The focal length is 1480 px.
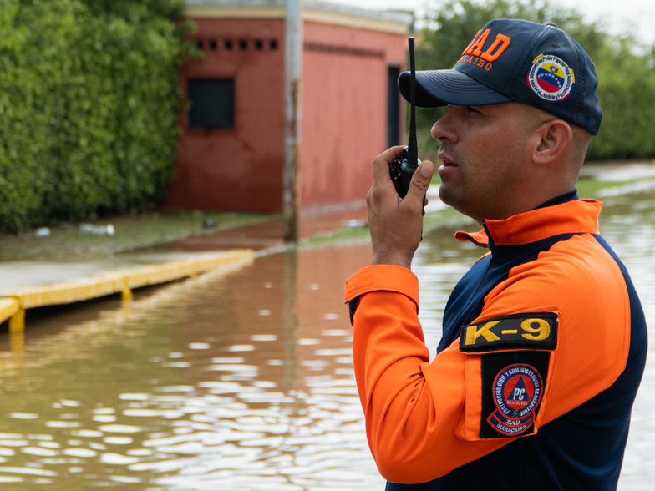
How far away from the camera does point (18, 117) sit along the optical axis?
17721 mm

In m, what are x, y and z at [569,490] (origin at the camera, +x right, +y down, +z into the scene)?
(0.41, 0.41, 2.48)

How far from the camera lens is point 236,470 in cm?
703

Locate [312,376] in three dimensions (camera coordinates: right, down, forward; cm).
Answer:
(-10, 85, 962)

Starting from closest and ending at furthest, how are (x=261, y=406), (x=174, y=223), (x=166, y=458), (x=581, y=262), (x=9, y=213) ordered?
(x=581, y=262)
(x=166, y=458)
(x=261, y=406)
(x=9, y=213)
(x=174, y=223)

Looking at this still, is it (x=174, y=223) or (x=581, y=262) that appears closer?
(x=581, y=262)

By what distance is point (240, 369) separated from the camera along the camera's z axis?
9.83 metres

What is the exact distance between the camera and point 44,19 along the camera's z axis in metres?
18.7

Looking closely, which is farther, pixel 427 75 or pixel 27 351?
pixel 27 351

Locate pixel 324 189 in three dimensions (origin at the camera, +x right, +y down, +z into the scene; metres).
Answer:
(-0.05, -0.93, 24.39)

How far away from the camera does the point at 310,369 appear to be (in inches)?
388

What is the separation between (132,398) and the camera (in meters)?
8.79

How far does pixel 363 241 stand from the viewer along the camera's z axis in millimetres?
19112

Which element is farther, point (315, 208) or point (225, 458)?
point (315, 208)

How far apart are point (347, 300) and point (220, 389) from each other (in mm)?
6583

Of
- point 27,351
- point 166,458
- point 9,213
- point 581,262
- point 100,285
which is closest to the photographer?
point 581,262

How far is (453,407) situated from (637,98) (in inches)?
1581

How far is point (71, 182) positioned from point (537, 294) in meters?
17.6

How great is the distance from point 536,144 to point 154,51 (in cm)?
1951

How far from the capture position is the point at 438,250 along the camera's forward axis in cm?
1814

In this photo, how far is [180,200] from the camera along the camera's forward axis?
2362cm

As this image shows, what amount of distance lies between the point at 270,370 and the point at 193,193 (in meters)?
13.9

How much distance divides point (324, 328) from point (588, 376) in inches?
365
